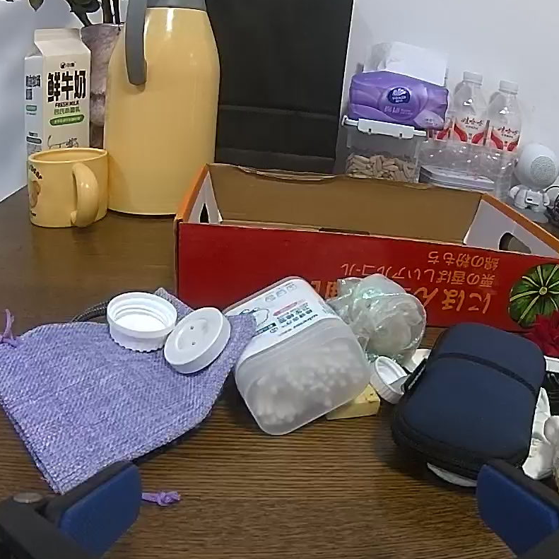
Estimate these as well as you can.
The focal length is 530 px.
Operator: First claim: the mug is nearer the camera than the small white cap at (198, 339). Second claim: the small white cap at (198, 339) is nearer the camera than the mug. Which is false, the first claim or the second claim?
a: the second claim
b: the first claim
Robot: b
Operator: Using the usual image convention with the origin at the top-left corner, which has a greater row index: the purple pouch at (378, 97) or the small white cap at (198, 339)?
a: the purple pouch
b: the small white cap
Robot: b
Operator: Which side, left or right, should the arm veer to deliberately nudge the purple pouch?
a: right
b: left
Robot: a
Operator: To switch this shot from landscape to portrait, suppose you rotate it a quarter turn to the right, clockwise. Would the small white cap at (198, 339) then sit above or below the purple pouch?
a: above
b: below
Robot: a
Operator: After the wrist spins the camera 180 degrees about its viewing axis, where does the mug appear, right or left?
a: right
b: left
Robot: a
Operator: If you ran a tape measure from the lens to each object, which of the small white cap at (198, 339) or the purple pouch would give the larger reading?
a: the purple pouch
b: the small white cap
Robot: a
